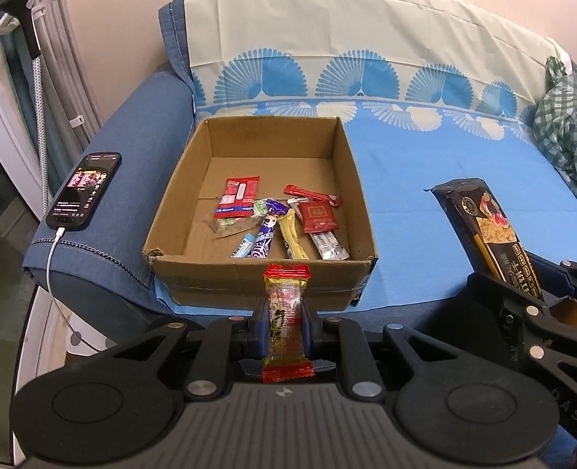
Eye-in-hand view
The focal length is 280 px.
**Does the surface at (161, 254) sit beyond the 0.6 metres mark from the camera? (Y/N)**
N

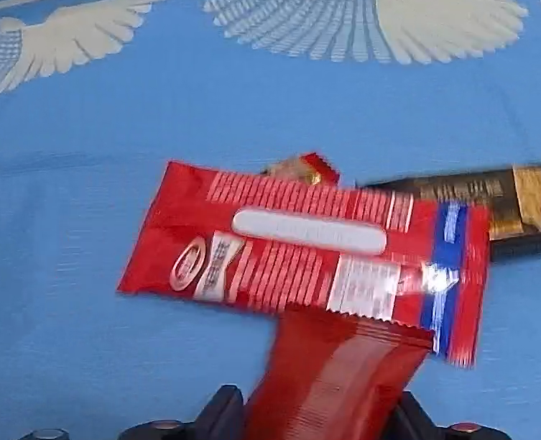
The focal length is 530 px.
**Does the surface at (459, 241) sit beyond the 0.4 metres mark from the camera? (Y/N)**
N

